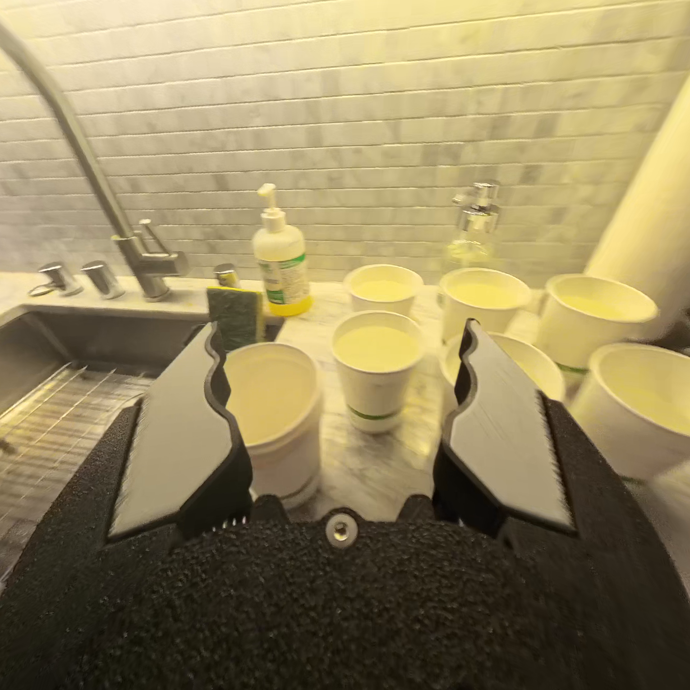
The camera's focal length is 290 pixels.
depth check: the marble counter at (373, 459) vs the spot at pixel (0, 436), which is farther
The spot at pixel (0, 436)
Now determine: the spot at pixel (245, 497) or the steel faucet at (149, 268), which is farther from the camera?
The steel faucet at (149, 268)
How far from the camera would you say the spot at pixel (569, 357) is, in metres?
0.312 m
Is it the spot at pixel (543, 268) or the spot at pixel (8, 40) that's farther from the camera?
The spot at pixel (543, 268)
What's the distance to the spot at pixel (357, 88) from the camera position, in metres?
0.379 m
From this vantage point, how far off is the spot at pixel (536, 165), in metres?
0.399 m
